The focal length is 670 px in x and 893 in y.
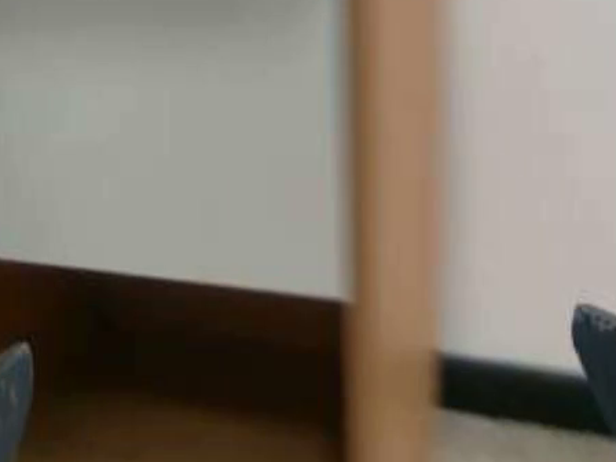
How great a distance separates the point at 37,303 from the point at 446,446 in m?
0.448

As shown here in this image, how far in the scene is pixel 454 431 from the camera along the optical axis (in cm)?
74.9

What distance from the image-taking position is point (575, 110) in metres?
0.655

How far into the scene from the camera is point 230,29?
0.331m

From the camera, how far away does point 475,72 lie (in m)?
0.664

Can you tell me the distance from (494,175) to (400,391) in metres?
0.279

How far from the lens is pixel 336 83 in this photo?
1.076 feet

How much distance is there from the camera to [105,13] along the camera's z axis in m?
0.346

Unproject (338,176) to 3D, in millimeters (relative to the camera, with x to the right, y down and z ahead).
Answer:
(15, -20, 344)

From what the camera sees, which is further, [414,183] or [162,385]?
[162,385]

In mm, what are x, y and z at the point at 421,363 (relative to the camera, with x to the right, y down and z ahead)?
(98, 87, 591)

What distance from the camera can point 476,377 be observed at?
762 mm

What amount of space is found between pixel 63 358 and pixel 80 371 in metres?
0.023

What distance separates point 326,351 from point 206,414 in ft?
0.482

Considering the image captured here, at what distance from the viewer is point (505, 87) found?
2.177 ft

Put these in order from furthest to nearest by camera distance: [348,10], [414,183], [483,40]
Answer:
[483,40], [414,183], [348,10]

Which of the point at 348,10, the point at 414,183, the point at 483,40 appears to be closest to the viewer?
the point at 348,10

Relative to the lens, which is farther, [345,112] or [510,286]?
[510,286]

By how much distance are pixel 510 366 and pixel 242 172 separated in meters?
0.493

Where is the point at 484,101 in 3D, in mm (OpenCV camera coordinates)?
(169, -93, 670)

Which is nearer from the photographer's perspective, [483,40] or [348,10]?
[348,10]

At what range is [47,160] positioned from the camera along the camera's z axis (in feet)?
1.269

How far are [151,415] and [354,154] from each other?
1.316ft
